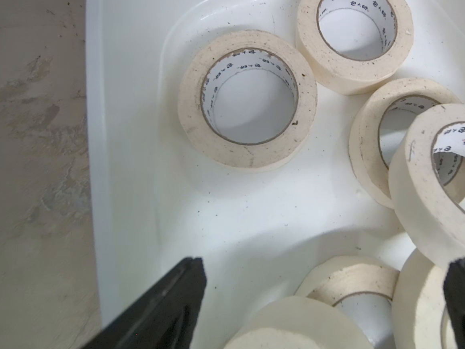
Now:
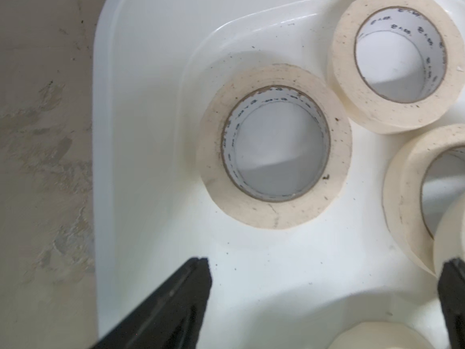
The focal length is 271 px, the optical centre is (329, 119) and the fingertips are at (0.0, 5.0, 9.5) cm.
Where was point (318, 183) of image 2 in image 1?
[288, 128]
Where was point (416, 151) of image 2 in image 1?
[373, 100]
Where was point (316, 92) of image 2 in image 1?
[284, 53]
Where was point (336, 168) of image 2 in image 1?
[304, 115]
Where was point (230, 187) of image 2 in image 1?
[209, 133]
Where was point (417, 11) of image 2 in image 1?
out of view
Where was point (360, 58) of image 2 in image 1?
[323, 27]
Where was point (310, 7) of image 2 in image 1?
out of view
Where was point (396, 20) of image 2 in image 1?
out of view
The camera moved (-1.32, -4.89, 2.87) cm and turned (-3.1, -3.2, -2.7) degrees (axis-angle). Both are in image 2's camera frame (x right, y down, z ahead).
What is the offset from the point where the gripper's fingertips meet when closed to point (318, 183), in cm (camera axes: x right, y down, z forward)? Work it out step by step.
Match in image 1: (288, 128)
Lens distortion: small
With the camera's turn undone = (288, 128) rotated by (3.1, 3.2, 2.7) degrees = (303, 112)
Disparity in y = 112 - 183 = -71 px
Pixels from centre = 112 - 119 = -7 px
Depth = (focal length · move down - pixels from centre · move ahead) / disparity = (271 · (-4.89) - (-7) · 2.87) / (-71) = (-1325.19 - (-20.09)) / (-71) = -1305.1 / (-71) = 18.4 cm
Right of the camera ≈ -0.7 cm
Down from the camera ≈ 4.1 cm
From the fingertips = (right, down, depth) - fingertips = (-0.7, 4.1, 18.4) - (0.0, 5.0, 9.5) = (-0.7, -0.9, 8.9) cm
If I closed now, would that point be between the fingertips? no
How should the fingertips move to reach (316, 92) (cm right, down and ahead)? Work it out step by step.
Match in image 1: (284, 53)
Lens distortion: small
With the camera's turn undone = (284, 53) rotated by (3.1, 3.2, 2.7) degrees = (302, 36)
Disparity in y = 36 - 92 = -56 px
Pixels from centre = 36 - 119 = -83 px
Depth = (focal length · move down - pixels from centre · move ahead) / disparity = (271 · (-4.89) - (-83) · 2.87) / (-56) = (-1325.19 - (-238.21)) / (-56) = -1086.98 / (-56) = 19.4 cm
Right of the camera = (x - centre x) · depth / focal length = (316 - 329) · 19.4 / 271 = -0.9 cm
Down from the camera = (y - centre y) · depth / focal length = (92 - 119) · 19.4 / 271 = -1.9 cm
From the fingertips = (right, down, depth) - fingertips = (-0.9, -1.9, 19.4) - (0.0, 5.0, 9.5) = (-0.9, -6.9, 9.9) cm
If I closed now, would that point be between the fingertips? no
